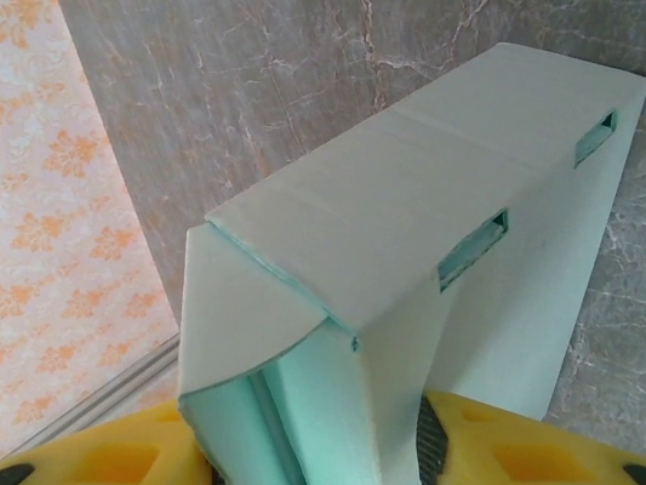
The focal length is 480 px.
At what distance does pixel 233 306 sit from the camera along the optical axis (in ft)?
0.242

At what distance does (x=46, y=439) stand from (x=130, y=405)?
0.120 metres

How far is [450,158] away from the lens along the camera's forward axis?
93mm

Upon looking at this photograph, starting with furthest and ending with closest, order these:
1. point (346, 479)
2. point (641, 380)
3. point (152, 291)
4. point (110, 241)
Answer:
point (152, 291) → point (110, 241) → point (641, 380) → point (346, 479)

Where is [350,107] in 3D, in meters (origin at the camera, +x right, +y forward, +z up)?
(0.011, 0.192, 0.055)

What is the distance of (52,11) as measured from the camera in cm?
38.1

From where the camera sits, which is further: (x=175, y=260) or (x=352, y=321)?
(x=175, y=260)

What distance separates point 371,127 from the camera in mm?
105

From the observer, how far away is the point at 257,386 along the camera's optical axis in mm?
75

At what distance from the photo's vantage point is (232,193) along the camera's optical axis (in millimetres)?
325

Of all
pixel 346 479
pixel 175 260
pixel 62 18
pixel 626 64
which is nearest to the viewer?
pixel 346 479

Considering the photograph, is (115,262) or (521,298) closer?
(521,298)

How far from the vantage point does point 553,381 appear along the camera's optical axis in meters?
0.183

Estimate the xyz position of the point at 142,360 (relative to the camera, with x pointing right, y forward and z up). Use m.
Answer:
(-0.294, 0.774, -0.192)

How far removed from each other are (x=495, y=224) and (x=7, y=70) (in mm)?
439

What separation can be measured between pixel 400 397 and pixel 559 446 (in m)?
0.025

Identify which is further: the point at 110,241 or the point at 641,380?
the point at 110,241

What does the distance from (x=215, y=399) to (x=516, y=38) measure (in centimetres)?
12.1

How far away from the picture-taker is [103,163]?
502 mm

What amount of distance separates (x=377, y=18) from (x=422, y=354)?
0.402 ft

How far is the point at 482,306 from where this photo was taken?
9.3 centimetres

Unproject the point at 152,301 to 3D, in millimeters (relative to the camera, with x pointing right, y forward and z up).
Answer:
(-252, 701, -87)

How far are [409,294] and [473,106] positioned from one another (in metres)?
0.057
